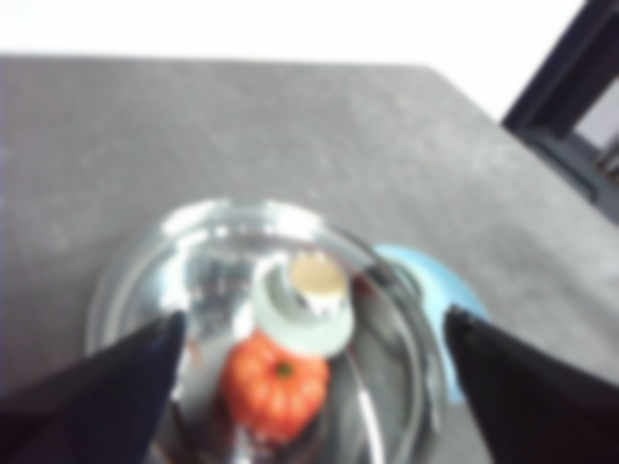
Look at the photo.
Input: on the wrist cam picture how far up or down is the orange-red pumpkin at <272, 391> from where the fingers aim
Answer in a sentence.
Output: On the wrist cam picture, the orange-red pumpkin at <272, 391> is away from where the fingers aim, vertically, by 138 millimeters down.
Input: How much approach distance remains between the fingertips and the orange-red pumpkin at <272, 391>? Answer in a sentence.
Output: The along-axis distance from the fingertips to the orange-red pumpkin at <272, 391> works out to 131 millimeters.
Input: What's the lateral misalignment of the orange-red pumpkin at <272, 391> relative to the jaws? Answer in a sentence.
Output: The left/right gap between the gripper fingers and the orange-red pumpkin at <272, 391> measures 31 millimeters to the left.
